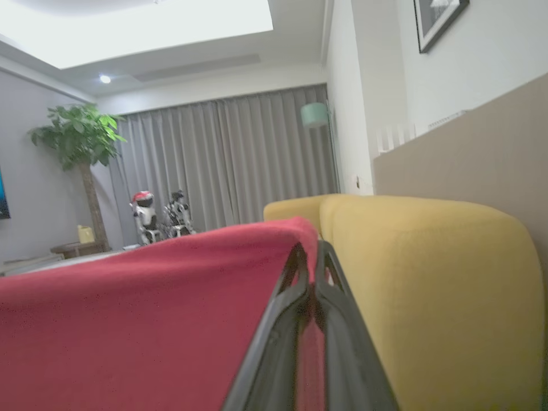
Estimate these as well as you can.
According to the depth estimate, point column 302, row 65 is 3.76 m from the camera.
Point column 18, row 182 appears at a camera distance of 2.82 m.
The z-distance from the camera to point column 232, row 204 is 3.95 m.
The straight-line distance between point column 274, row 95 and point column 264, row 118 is 0.33 m.
